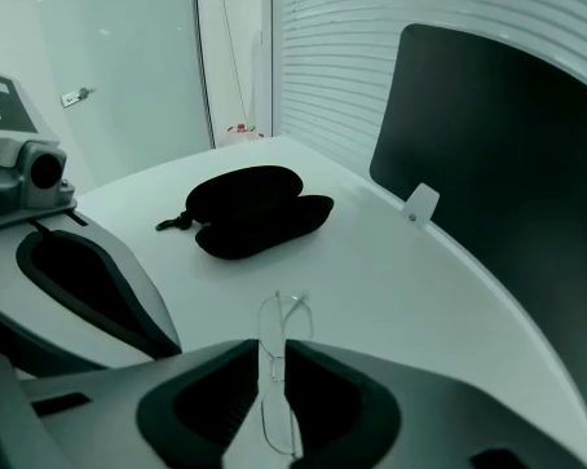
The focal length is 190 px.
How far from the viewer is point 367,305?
17.0cm

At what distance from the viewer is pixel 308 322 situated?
0.156 meters

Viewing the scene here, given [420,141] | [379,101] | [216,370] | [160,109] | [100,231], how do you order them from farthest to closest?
1. [160,109]
2. [379,101]
3. [420,141]
4. [100,231]
5. [216,370]

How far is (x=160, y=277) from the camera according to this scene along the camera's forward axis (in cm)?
17.4

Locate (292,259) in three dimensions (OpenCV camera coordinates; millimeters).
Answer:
(0, 26, 203)

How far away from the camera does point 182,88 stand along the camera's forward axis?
89.9 centimetres

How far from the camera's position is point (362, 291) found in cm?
18.0

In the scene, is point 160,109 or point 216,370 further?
point 160,109

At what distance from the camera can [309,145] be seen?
446 millimetres

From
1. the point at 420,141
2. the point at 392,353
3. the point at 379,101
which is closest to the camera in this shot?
the point at 392,353

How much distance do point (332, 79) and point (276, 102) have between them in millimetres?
202

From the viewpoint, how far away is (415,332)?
151 millimetres

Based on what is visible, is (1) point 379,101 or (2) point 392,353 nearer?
(2) point 392,353

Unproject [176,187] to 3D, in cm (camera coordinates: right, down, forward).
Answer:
(-19.6, -8.2, 29.2)

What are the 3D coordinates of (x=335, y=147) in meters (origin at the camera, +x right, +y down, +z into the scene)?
(0.089, -0.180, 0.391)

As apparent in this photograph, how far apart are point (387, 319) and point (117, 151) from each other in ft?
4.818

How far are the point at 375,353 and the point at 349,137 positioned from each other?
1.166 ft

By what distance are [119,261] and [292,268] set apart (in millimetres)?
149

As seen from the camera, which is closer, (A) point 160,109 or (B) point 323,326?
(B) point 323,326

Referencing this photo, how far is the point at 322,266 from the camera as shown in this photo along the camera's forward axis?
199 mm

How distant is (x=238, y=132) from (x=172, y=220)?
136.4 cm

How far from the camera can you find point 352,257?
0.209 m

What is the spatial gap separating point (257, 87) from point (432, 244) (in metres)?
1.570
